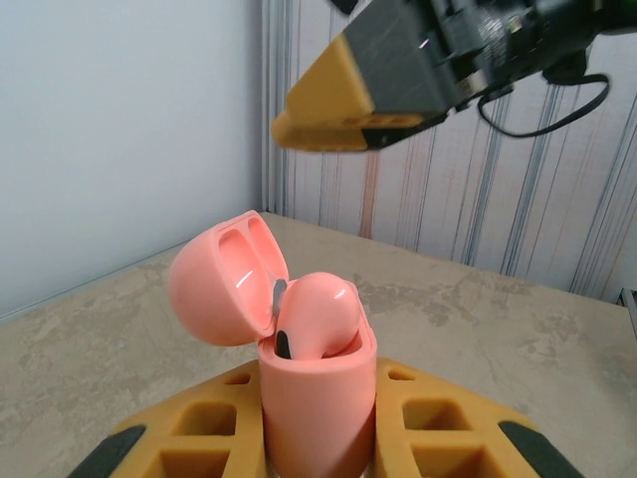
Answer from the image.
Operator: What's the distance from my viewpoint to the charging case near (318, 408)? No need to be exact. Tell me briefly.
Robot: It's roughly 6 centimetres from the lens.
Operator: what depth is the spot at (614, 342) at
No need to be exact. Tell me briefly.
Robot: Roughly 51 centimetres from the viewpoint.
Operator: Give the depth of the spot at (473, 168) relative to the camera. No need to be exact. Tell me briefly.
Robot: Roughly 72 centimetres from the viewpoint.
